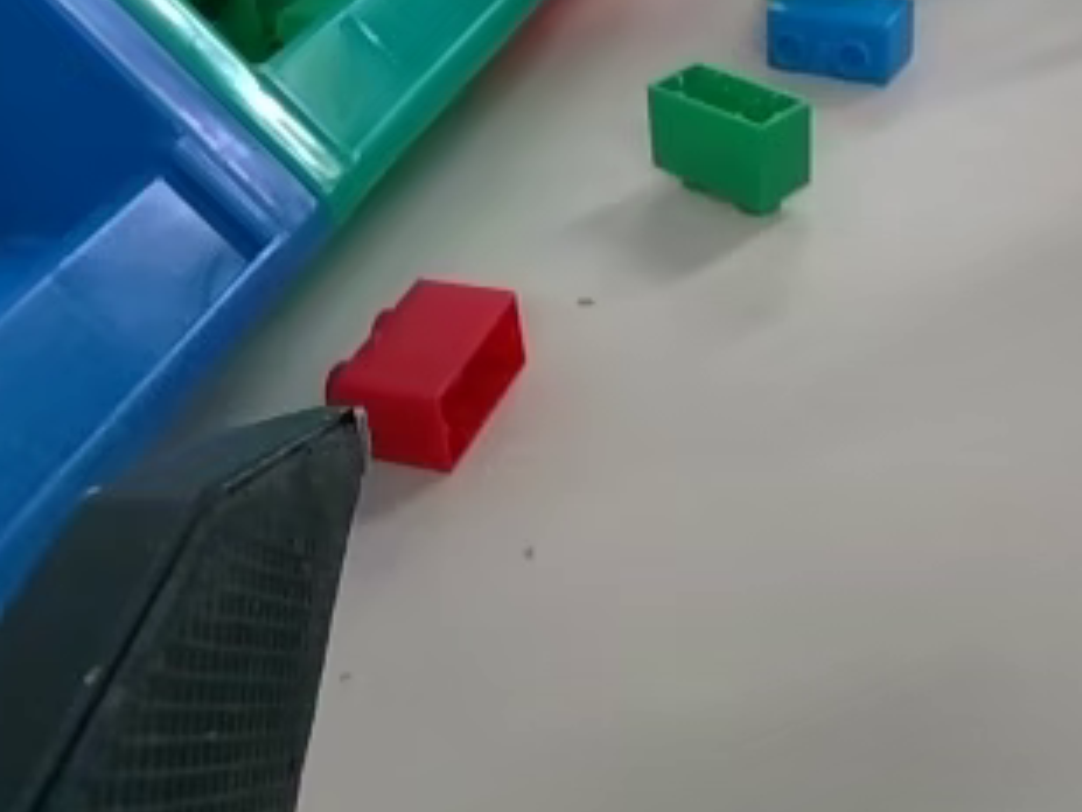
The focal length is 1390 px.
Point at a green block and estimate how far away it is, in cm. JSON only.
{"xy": [726, 134], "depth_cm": 28.4}
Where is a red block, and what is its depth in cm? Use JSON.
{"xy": [439, 362], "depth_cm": 22.8}
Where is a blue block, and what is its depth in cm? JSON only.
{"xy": [821, 29], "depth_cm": 33.3}
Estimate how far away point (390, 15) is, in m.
0.278
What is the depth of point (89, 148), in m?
0.226
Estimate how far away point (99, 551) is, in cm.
7.1
